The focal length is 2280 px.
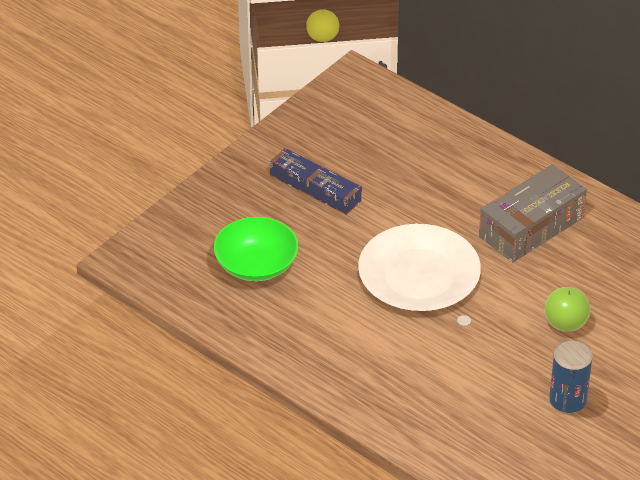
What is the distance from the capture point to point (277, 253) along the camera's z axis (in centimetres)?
423.1

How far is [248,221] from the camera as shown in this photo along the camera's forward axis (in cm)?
424.3

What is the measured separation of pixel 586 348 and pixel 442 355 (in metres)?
0.285

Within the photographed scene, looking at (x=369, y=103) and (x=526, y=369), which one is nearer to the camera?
(x=526, y=369)

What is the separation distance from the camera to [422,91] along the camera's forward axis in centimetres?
456.4

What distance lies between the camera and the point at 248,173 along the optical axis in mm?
4394

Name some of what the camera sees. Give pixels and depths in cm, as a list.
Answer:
- plate [419, 267]: 420.6 cm

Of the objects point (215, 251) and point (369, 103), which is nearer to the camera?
point (215, 251)

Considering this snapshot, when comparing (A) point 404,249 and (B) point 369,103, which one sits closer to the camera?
(A) point 404,249

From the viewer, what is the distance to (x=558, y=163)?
4412mm

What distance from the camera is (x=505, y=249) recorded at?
4216mm

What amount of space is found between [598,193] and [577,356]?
1.816 ft

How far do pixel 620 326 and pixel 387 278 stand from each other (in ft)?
1.425

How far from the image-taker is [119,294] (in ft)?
13.705

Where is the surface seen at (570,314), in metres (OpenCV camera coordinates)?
(0.445, 0.132, 4.044)

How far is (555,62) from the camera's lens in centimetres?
452.9

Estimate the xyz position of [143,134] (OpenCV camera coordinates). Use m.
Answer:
(-0.444, -0.265, 5.724)

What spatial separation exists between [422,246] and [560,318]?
33.1cm
